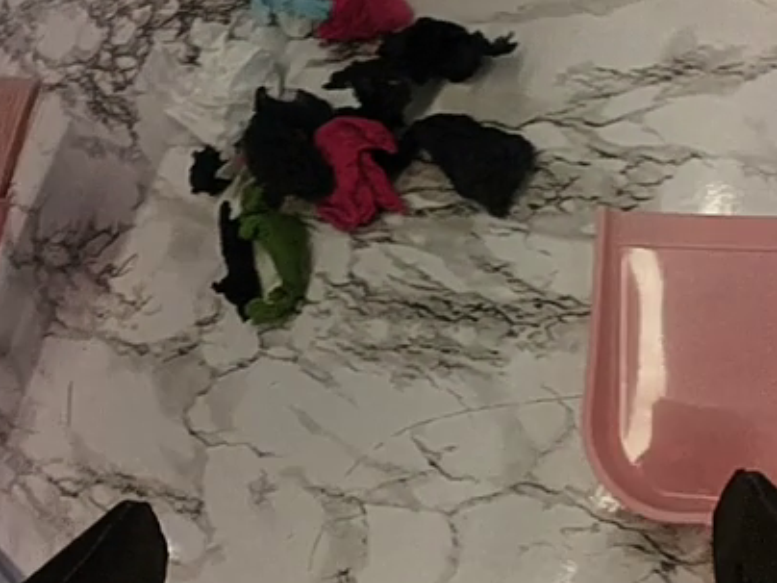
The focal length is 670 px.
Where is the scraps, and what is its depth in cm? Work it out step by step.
Pixel: (354, 145)
Endpoints: (349, 117), (363, 224)
Apparent span = sqrt((363 - 349)^2 + (224 - 117)^2) = 108 px
True span: about 5.1 cm
Distance = focal length * true span / apparent span = 670 * 5.1 / 108 = 31.6 cm
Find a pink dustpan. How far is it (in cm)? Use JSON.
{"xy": [766, 349], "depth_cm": 23.5}
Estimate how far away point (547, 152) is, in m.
0.300
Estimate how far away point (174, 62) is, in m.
0.418
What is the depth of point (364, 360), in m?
0.296
